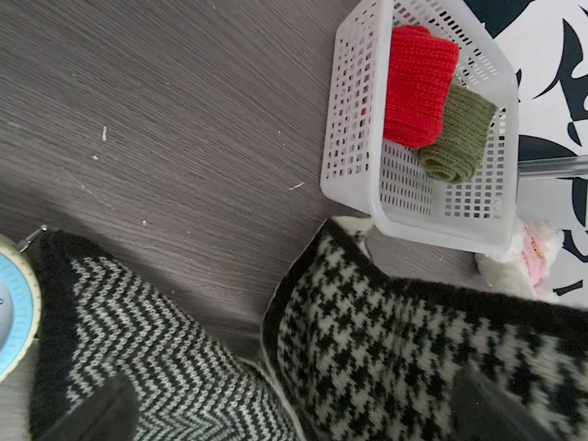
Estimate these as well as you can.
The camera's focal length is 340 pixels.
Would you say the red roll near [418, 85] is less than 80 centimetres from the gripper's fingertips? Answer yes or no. Yes
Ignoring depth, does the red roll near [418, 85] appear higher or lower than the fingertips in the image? Higher
